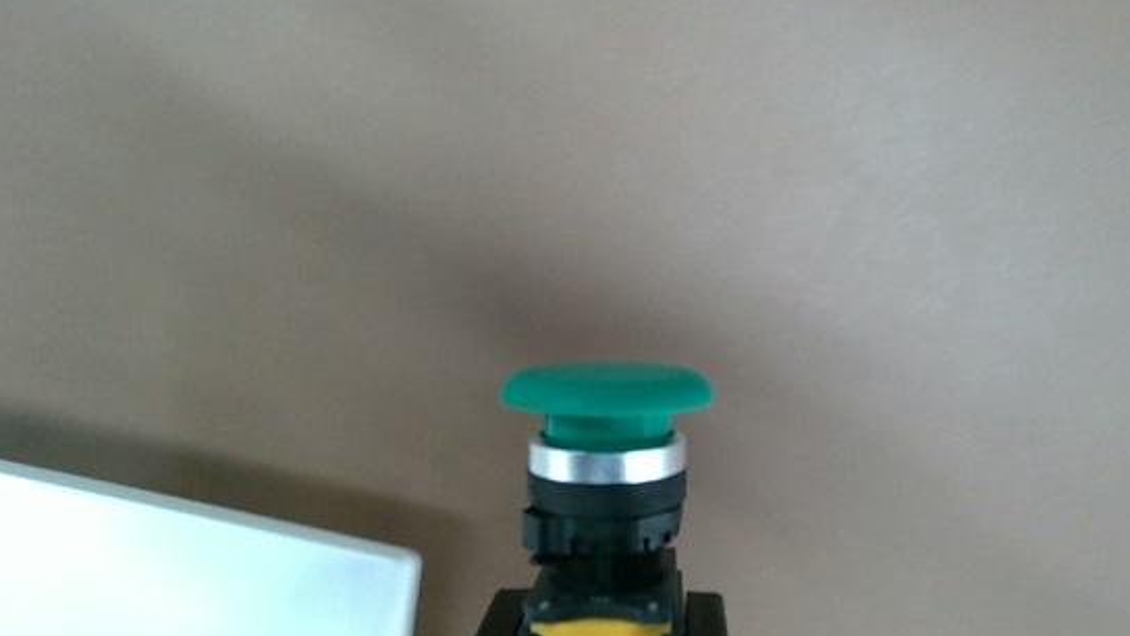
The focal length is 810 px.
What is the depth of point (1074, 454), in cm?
33.2
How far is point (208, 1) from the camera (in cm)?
34.7
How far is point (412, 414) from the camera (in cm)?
36.0
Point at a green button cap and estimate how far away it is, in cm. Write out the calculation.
Location: (603, 408)
Edges: (509, 407), (705, 407)
Span in pixels = 705 - 509 = 196 px
Actual span ≈ 3.4 cm
Depth = focal length * actual span / span in pixels = 810 * 3.4 / 196 = 14.1 cm
